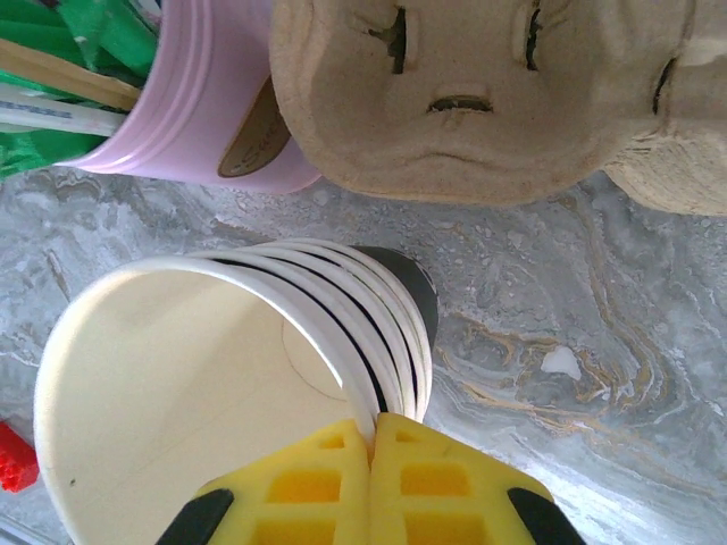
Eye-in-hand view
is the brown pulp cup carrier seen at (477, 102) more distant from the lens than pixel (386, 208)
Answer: nope
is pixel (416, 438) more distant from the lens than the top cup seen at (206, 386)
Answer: nope
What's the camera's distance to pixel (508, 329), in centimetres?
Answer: About 26.2 centimetres from the camera.
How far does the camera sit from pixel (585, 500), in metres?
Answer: It's roughly 0.256 metres from the lens.
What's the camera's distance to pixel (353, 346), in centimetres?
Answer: Somewhere near 9.2 centimetres.
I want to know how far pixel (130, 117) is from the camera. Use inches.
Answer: Estimated at 5.8 inches.
